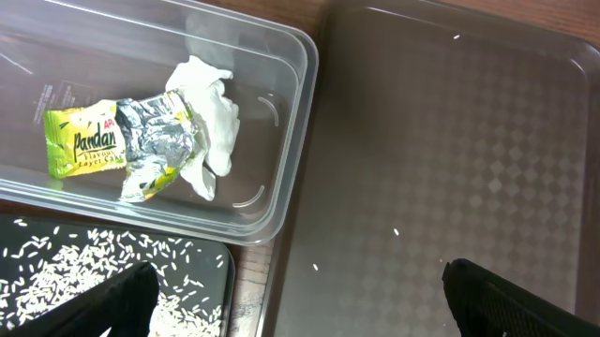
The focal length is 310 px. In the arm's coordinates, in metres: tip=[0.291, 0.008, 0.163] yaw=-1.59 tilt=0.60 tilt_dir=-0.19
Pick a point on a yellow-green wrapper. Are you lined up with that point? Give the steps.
Yellow-green wrapper: pixel (102, 141)
Spot straight below the gripper: (278, 233)
Offset right in the picture ≈ -0.143 m
Offset up in the picture ≈ 0.073 m
Picture right, in the arm's axes = (cos(yaw), sin(yaw)) = (cos(-1.59), sin(-1.59)) = (-0.019, -1.000)
Picture up, in the arm's axes = (-sin(yaw), cos(yaw)) = (1.000, -0.019)
Move = offset right · picture right + offset up · picture up = -0.143 · (-0.019, -1.000) + 0.073 · (1.000, -0.019) = (0.076, 0.142) m
New position = tip + move = (0.291, 0.008) + (0.076, 0.142) = (0.367, 0.150) m
Distance to move = √(0.076² + 0.142²) = 0.161 m
Lined up (within 0.02 m)? 0.161 ≥ 0.02, so no
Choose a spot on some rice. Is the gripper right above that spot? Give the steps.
Rice: pixel (75, 271)
Spot straight below the gripper: (278, 233)
Offset right in the picture ≈ -0.163 m
Offset up in the picture ≈ -0.031 m
Picture right, in the arm's axes = (cos(yaw), sin(yaw)) = (cos(-1.59), sin(-1.59)) = (-0.019, -1.000)
Picture up, in the arm's axes = (-sin(yaw), cos(yaw)) = (1.000, -0.019)
Move = offset right · picture right + offset up · picture up = -0.163 · (-0.019, -1.000) + (-0.031) · (1.000, -0.019) = (-0.028, 0.164) m
New position = tip + move = (0.291, 0.008) + (-0.028, 0.164) = (0.263, 0.172) m
Distance to move = √((-0.028)² + 0.164²) = 0.166 m
Lined up (within 0.02 m)? 0.166 ≥ 0.02, so no
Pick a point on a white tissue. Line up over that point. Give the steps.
White tissue: pixel (212, 112)
Spot straight below the gripper: (278, 233)
Offset right in the picture ≈ -0.054 m
Offset up in the picture ≈ 0.093 m
Picture right, in the arm's axes = (cos(yaw), sin(yaw)) = (cos(-1.59), sin(-1.59)) = (-0.019, -1.000)
Picture up, in the arm's axes = (-sin(yaw), cos(yaw)) = (1.000, -0.019)
Move = offset right · picture right + offset up · picture up = -0.054 · (-0.019, -1.000) + 0.093 · (1.000, -0.019) = (0.094, 0.052) m
New position = tip + move = (0.291, 0.008) + (0.094, 0.052) = (0.385, 0.060) m
Distance to move = √(0.094² + 0.052²) = 0.107 m
Lined up to begin with (within 0.02 m)? 0.107 ≥ 0.02, so no
